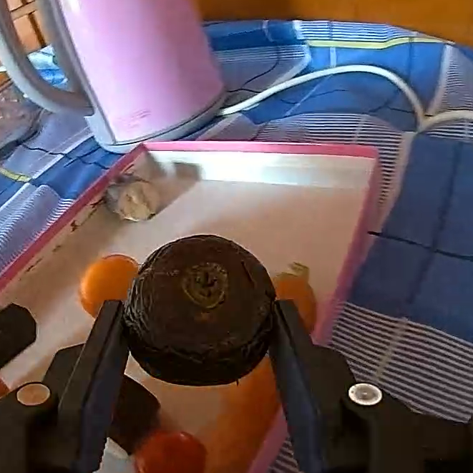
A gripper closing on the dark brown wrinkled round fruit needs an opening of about 38 mm.
